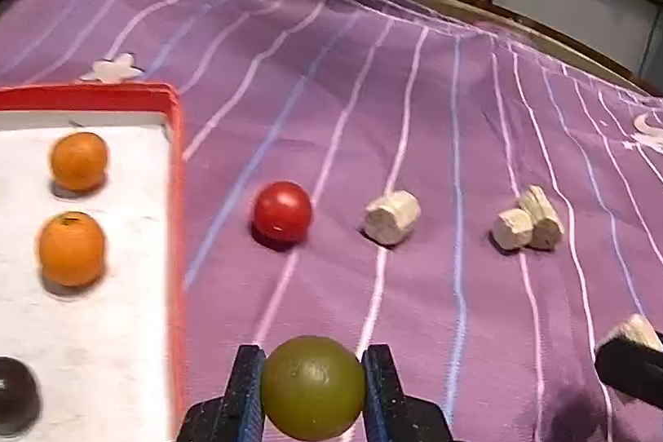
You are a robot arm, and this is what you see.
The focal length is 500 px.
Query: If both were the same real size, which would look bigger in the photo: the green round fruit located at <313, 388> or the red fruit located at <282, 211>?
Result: the green round fruit
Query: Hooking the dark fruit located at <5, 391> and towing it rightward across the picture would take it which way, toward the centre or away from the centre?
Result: toward the centre
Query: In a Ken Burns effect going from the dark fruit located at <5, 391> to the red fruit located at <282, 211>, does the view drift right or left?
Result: right
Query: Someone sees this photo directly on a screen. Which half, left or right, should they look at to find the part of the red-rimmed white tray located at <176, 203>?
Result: left
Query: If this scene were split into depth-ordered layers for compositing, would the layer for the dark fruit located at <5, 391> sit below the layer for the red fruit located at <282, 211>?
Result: no
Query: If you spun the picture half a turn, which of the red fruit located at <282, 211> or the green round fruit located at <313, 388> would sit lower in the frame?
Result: the red fruit
